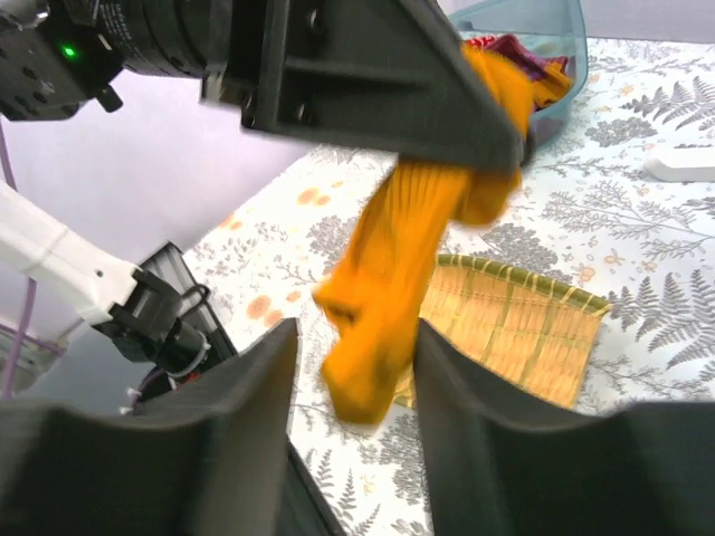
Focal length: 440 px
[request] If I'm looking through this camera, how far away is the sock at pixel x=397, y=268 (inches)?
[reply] The sock at pixel x=397, y=268 sits about 5.5 in away.
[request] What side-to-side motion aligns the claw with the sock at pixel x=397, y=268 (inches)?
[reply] Just about 0.5 in right.
